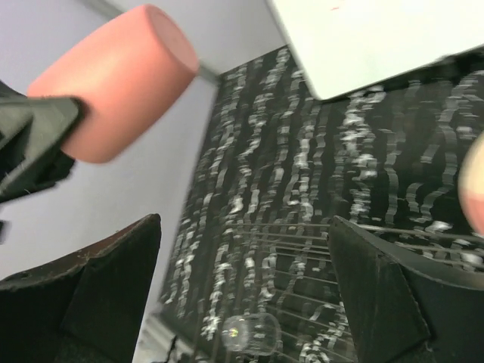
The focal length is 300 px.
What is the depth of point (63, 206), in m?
0.681
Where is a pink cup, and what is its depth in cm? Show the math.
Position in the image: (131, 68)
Edges: (81, 41), (150, 125)
Span in pixels = √((150 - 81)² + (125 - 41)²) = 109 px
Physical span ≈ 7.0 cm
Depth = focal length × physical span / span in pixels = 300 × 7.0 / 109 = 19.3 cm
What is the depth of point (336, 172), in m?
0.508
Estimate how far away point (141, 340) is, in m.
0.800
